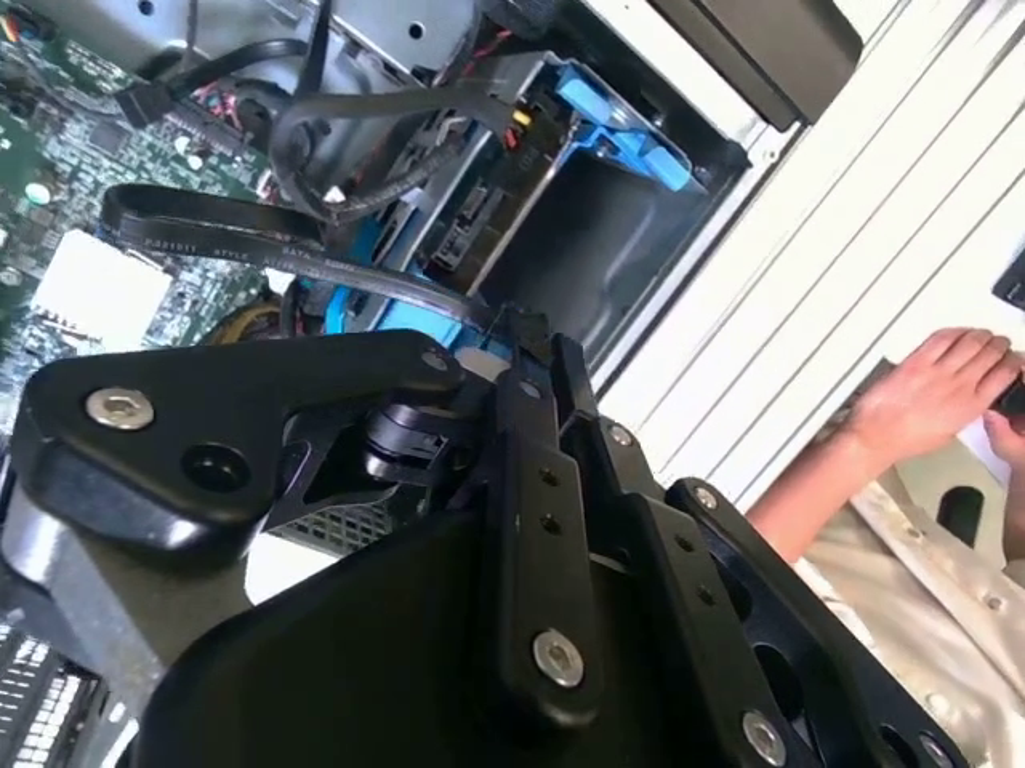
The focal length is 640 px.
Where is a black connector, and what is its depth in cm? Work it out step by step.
Location: (148, 103)
Opposite edges: (123, 113), (168, 91)
Span in the image = sqrt((168 - 123)^2 + (113 - 91)^2) = 50 px
Real span: about 1.9 cm
Depth = focal length * real span / span in the image = 640 * 1.9 / 50 = 24.3 cm
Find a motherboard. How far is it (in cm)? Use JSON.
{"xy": [76, 296], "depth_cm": 28.4}
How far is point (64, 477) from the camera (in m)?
0.064
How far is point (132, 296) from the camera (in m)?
0.291
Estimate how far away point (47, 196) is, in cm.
27.1
